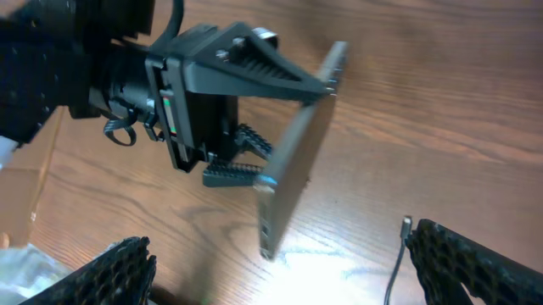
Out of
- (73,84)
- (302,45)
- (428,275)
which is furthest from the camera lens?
(302,45)

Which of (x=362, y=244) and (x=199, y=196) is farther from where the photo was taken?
(x=199, y=196)

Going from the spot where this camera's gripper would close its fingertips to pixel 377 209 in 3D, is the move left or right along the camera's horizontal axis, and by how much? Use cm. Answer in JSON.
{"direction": "right", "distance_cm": 16.1}

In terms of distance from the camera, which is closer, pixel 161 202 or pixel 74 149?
pixel 161 202

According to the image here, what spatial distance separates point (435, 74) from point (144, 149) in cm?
57.6

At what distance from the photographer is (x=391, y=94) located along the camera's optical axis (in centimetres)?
42.3

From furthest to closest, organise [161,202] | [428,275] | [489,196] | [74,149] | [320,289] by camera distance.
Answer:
1. [74,149]
2. [161,202]
3. [320,289]
4. [489,196]
5. [428,275]

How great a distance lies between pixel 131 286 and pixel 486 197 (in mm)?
427

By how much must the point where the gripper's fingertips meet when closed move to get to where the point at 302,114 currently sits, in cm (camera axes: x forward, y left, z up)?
(6.0, -1.9, 5.5)

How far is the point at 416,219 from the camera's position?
15.22 inches

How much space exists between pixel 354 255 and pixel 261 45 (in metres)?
0.35

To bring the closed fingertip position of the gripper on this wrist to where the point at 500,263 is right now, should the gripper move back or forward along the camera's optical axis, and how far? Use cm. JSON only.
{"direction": "back", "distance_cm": 3.4}

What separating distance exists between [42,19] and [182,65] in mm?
88

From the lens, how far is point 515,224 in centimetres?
34.3

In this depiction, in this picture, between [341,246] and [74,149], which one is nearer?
[341,246]

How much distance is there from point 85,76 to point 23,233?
871mm

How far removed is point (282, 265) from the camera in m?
0.45

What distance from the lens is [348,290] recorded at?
0.41 metres

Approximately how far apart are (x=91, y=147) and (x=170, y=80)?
661 millimetres

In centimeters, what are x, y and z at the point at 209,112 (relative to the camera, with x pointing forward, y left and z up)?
(20.5, 4.5, 2.9)

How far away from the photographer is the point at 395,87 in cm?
42.1

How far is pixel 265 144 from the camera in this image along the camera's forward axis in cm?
24.0

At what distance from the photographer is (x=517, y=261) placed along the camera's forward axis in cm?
33.8

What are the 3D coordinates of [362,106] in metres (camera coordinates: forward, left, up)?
(0.437, -0.149, 0.072)

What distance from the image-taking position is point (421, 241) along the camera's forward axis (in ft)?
0.27

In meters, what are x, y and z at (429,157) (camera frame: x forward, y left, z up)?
(0.390, -0.229, -0.008)

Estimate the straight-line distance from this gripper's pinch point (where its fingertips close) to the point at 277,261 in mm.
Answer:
394
